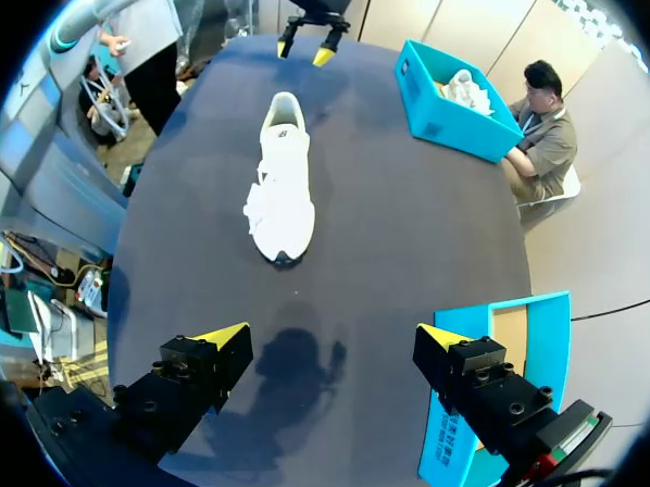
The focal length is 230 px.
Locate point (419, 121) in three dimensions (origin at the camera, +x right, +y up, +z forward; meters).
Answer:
(0.220, 0.291, 0.454)

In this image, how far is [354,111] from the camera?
0.497 m

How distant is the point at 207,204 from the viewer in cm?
38.3

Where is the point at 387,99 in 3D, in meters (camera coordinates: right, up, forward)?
(0.170, 0.403, 0.531)

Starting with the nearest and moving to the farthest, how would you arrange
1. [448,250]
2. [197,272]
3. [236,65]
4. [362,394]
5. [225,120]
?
[362,394], [197,272], [448,250], [225,120], [236,65]

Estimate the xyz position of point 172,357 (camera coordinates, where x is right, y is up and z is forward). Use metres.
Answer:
(-0.059, -0.043, 0.065)

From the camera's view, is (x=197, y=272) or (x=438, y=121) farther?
(x=438, y=121)

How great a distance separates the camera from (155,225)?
1.176ft

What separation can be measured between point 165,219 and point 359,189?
0.383 m

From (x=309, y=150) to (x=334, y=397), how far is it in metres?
0.458

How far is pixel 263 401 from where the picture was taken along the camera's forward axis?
0.961ft

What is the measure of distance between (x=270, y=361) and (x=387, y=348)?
0.190 m

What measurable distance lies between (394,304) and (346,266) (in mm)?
104

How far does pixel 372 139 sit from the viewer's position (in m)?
0.471

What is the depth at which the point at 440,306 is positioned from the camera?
1.216 feet

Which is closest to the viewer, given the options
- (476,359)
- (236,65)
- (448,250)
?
(476,359)

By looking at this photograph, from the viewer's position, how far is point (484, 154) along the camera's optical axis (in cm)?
49.4

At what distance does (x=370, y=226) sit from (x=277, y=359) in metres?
0.274

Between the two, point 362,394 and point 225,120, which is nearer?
point 362,394

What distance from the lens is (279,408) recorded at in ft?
0.959

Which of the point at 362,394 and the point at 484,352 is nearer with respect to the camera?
the point at 484,352

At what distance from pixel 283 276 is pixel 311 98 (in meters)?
0.444

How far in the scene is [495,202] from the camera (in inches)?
18.33
